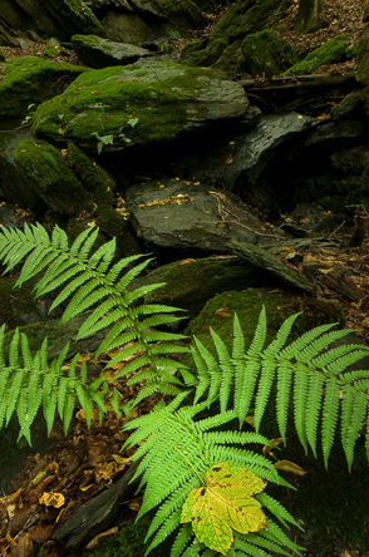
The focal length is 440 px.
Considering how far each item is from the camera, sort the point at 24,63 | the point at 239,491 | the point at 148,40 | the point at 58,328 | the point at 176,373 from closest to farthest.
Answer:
the point at 239,491 < the point at 176,373 < the point at 58,328 < the point at 24,63 < the point at 148,40

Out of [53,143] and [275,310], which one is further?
[53,143]

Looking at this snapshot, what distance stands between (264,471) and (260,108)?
21.0 ft

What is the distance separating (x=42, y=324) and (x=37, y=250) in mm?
1226

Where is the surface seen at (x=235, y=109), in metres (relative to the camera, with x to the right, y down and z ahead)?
(0.69, -2.40, 6.05)

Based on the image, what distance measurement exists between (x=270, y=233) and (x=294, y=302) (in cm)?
247

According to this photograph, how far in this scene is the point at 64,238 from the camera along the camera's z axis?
2156 mm

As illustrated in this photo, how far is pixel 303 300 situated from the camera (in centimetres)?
270

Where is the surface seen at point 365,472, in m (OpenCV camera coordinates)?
(0.69, 0.73, 1.94)

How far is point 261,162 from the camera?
630 cm

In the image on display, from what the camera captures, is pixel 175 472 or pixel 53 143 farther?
pixel 53 143

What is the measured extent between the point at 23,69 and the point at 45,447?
20.3ft

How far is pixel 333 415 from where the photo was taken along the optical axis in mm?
1647

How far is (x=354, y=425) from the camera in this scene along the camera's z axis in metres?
1.67

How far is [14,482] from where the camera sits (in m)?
2.18

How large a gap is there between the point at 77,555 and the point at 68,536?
7 centimetres

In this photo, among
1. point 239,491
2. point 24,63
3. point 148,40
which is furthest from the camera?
point 148,40

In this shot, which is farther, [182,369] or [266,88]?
[266,88]

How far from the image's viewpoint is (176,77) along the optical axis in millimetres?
6389

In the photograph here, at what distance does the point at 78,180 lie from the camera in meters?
5.27

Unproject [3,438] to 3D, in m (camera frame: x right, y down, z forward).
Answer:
(-0.98, 0.84, 2.36)

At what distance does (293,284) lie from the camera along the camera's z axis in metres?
2.79

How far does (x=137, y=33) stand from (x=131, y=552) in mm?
13610
